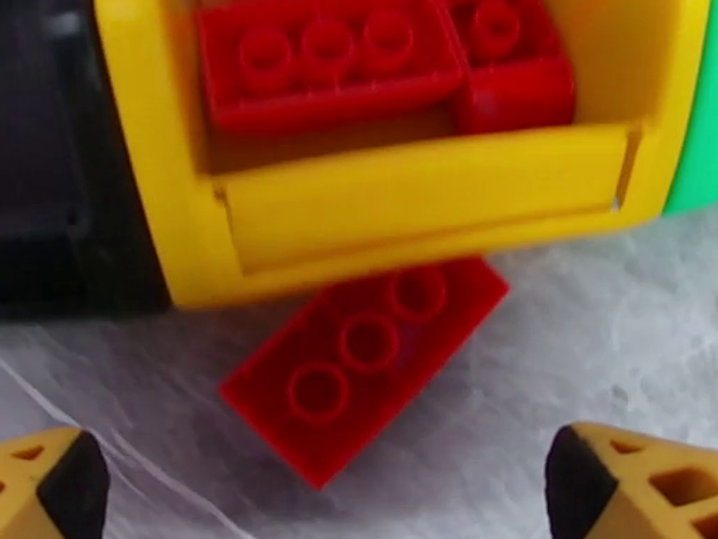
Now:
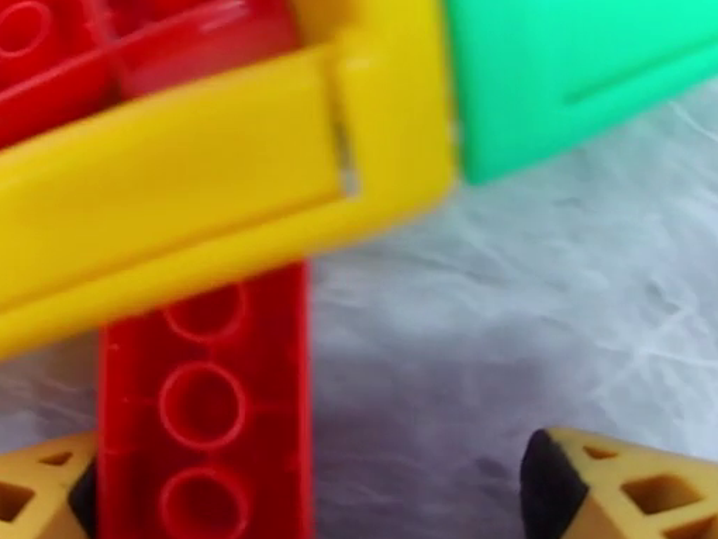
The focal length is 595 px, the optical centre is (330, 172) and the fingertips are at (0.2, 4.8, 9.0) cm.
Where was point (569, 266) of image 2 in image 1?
[678, 275]
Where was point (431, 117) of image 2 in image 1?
[665, 176]
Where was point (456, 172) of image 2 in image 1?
[662, 207]
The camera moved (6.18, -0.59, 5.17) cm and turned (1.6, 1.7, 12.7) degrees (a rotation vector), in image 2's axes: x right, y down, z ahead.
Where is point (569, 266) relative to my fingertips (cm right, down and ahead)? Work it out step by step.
In image 1: (678, 275)
Lens distortion: too large to triangulate
Depth by eye ~ 11.0 cm
Right of the camera ~ 4.8 cm
Down from the camera ~ 1.9 cm
Offset = (right, down, depth) - fingertips = (4.8, 1.9, 11.0) - (0.2, 4.8, 9.0) = (4.6, -2.9, 2.0) cm
Would closing now pinch that exact spot? no
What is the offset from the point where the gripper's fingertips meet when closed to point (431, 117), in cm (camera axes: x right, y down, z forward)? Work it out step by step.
In image 1: (665, 176)
Lens distortion: too large to triangulate
Depth by eye ~ 7.4 cm
Right of the camera = (x - centre x) * depth / focal length = (431 - 330) * 7.4 / 595 = 1.3 cm
Down from the camera = (y - centre y) * depth / focal length = (117 - 172) * 7.4 / 595 = -0.7 cm
Offset = (right, down, depth) - fingertips = (1.3, -0.7, 7.4) - (0.2, 4.8, 9.0) = (1.1, -5.5, -1.6) cm
Would closing now pinch that exact spot? no
